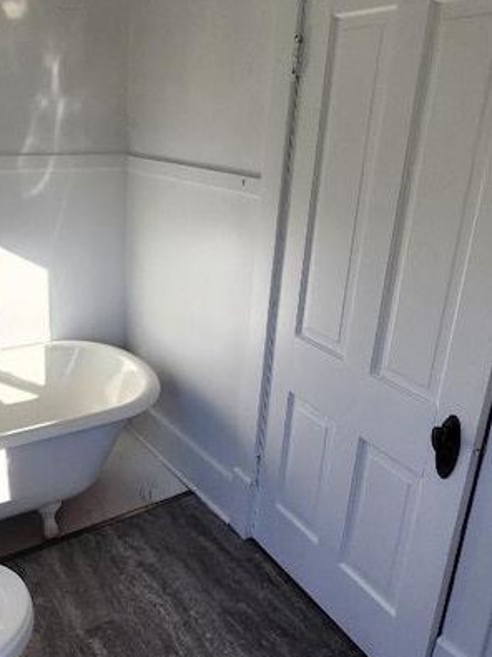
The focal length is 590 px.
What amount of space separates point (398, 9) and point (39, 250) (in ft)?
5.64

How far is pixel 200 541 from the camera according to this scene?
7.48 ft

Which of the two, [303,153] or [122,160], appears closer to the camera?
[303,153]

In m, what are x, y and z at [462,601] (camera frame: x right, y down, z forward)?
(0.52, 0.67, 1.62)

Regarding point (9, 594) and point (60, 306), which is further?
point (60, 306)

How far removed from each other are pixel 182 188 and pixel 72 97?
0.67 m

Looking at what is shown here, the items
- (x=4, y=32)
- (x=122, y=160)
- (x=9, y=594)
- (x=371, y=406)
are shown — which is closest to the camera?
(x=9, y=594)

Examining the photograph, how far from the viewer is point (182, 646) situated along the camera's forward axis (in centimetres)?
184

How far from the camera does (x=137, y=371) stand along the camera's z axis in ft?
7.80

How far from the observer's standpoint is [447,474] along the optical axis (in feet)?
5.08

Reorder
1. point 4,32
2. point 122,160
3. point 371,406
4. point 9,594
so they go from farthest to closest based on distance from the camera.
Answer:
point 122,160, point 4,32, point 371,406, point 9,594

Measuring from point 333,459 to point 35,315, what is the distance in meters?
1.49

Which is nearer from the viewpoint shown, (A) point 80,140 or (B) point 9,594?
(B) point 9,594

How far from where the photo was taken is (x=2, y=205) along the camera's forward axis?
7.72 ft

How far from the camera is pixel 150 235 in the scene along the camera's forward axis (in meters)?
2.58

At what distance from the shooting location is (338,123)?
1.67 meters

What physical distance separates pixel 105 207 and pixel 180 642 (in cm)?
179

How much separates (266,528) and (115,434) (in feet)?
2.11

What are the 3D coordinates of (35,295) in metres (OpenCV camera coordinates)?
(-0.97, -0.16, 2.56)

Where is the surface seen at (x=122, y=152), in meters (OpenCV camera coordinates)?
(-0.59, -0.82, 2.63)

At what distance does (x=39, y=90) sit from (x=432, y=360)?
6.15 feet

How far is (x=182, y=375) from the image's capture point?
8.38 feet

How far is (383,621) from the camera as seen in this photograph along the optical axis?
5.98 ft
